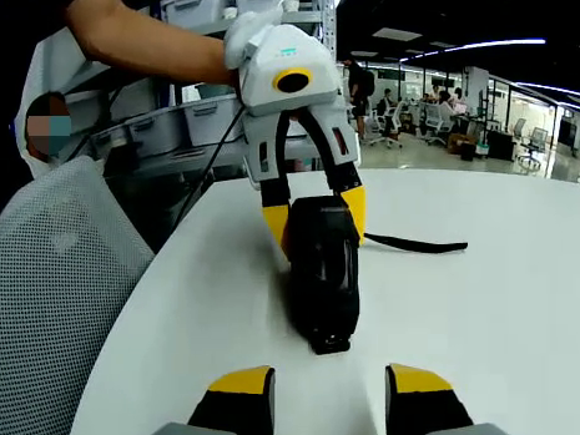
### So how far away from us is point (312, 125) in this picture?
22 cm.

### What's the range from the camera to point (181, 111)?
123 cm.

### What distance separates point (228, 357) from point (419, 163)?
364 cm.

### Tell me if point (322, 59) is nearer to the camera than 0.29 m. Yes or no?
Yes.

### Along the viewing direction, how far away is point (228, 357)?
17 cm.

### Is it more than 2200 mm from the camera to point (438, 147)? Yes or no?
Yes.

